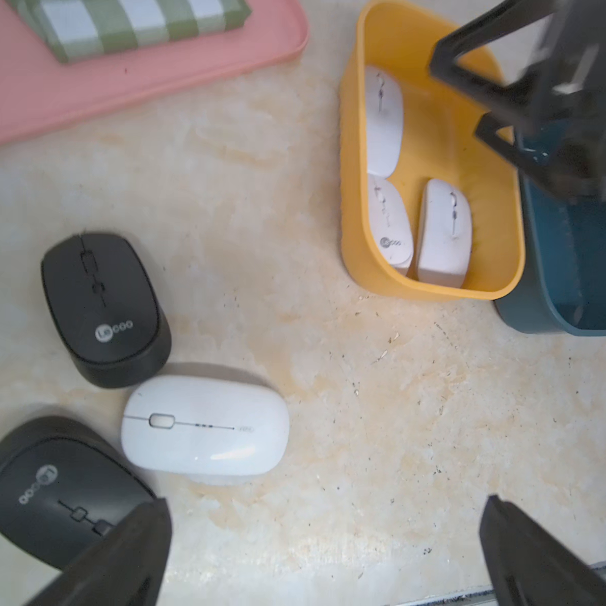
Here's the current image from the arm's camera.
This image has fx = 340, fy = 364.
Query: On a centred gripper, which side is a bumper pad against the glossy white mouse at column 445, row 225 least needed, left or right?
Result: left
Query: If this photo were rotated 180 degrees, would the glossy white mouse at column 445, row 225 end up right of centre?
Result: no
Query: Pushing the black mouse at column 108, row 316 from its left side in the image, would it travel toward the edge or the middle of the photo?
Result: the middle
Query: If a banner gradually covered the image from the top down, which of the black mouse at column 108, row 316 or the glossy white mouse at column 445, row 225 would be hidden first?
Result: the glossy white mouse
